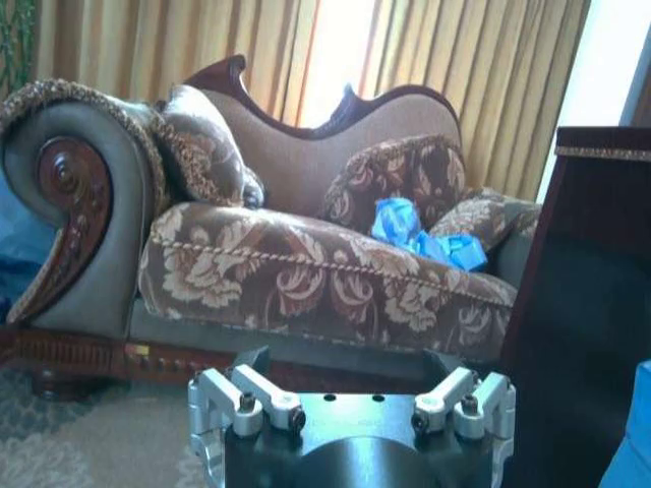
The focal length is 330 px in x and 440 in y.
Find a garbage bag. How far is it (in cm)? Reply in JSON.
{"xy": [416, 236], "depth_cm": 142.3}
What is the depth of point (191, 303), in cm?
82.8
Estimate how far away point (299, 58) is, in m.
2.25
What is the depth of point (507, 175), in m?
2.97
